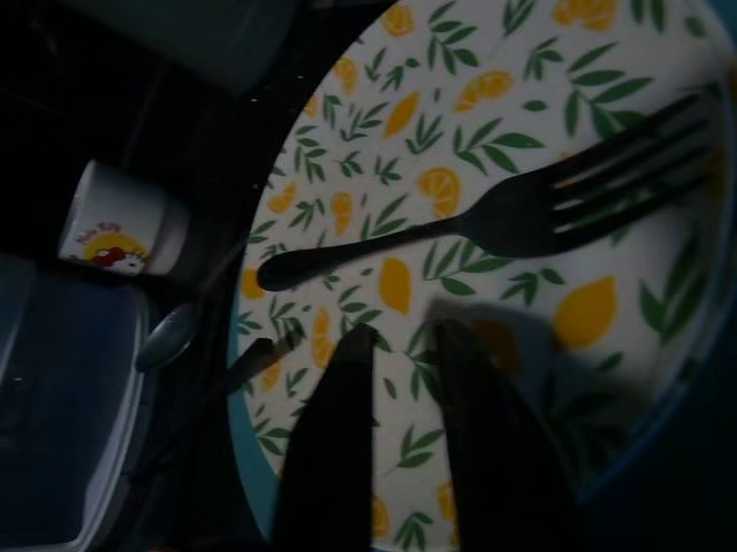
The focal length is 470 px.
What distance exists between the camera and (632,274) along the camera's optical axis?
0.096 metres

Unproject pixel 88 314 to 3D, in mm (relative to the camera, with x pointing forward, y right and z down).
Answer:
(374, -228, 32)

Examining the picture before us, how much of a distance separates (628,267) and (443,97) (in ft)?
0.304

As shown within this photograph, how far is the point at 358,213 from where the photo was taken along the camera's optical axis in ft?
0.593

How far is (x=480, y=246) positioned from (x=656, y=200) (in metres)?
0.041

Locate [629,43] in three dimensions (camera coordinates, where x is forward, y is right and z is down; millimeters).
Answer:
(112, 62, -56)

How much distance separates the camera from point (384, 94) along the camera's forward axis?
18.7cm

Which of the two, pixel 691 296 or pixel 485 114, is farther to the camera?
pixel 485 114

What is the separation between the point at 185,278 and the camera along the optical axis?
1.206 ft

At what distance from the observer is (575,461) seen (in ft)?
0.279

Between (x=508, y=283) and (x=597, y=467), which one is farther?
(x=508, y=283)

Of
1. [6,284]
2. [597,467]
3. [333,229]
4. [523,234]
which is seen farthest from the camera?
[6,284]

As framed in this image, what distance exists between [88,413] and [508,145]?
36.1cm

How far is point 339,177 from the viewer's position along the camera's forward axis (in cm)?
19.9

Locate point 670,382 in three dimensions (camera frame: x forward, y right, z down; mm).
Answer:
(78, 50, 18)

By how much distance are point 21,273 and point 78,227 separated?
5.4 cm

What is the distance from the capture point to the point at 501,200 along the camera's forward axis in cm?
11.8

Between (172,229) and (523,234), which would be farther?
(172,229)

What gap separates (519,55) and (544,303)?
79 mm

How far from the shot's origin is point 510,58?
141 millimetres

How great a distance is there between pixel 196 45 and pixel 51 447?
311 mm

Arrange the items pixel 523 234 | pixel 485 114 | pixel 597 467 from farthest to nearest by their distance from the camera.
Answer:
pixel 485 114
pixel 523 234
pixel 597 467

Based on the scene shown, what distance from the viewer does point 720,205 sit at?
88mm
